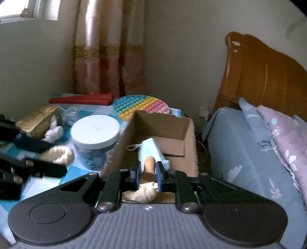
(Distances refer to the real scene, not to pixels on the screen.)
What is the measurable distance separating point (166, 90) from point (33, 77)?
1.01 meters

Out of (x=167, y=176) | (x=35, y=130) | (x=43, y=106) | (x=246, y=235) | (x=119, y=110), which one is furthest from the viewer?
(x=119, y=110)

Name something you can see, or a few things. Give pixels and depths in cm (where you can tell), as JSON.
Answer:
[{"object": "cardboard box", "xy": [189, 134]}, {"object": "checkered table", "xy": [48, 184], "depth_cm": 21.5}]

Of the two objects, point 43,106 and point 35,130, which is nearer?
point 35,130

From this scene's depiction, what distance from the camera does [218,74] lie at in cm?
101.5

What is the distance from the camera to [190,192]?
68mm

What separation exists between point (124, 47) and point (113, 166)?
734mm

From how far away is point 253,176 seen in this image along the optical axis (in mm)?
442

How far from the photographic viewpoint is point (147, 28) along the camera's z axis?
919mm

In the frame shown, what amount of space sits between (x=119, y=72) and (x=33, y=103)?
46.6cm

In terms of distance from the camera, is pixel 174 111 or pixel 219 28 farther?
pixel 219 28

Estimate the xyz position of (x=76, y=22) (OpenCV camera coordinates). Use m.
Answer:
(-0.376, -0.571, 0.510)

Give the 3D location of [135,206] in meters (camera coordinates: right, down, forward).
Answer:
(-0.006, 0.033, 0.056)

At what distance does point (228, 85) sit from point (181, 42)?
491 millimetres

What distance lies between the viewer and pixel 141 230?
42 millimetres

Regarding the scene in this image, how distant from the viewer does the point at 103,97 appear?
51.0 cm

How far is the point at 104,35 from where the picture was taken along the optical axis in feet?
1.77

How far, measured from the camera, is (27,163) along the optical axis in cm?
8.1
